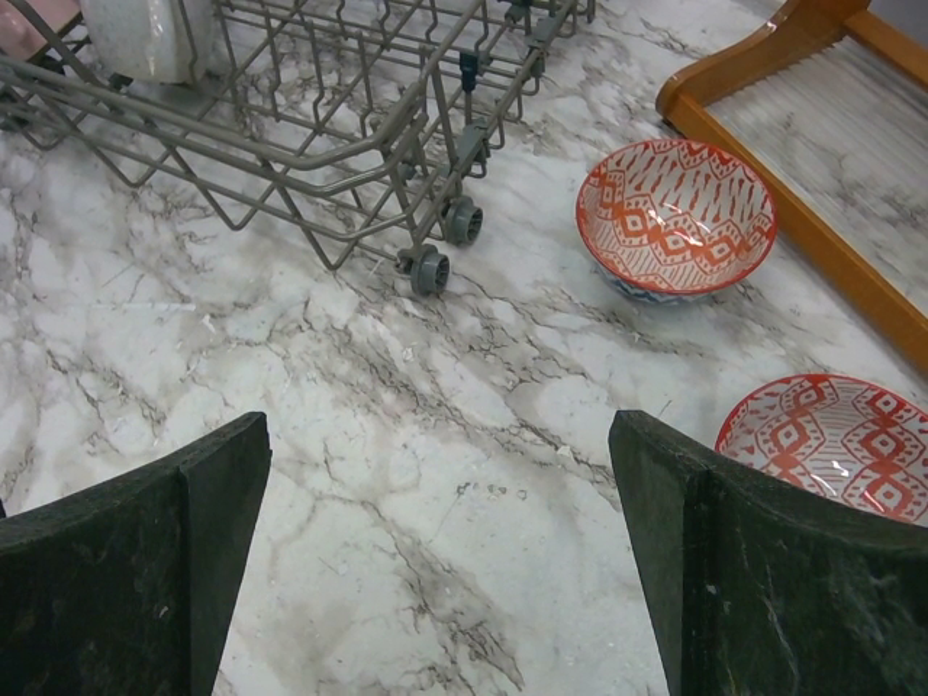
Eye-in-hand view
Where does the red-patterned bowl at pixel 833,435 sit laterally compared with the fingertips, in centimeters? Right by 21.0 cm.
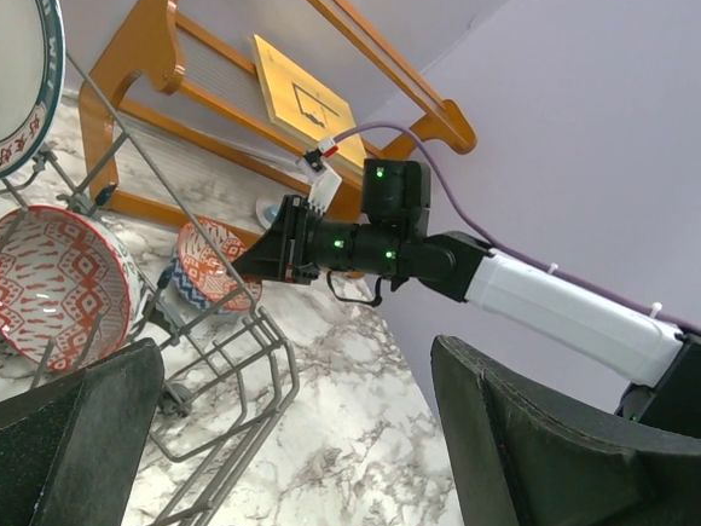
Where does the red-patterned bowl at pixel 63,272 sit laterally compared with the fingertips, in centimeters? Left by 19.2 cm.
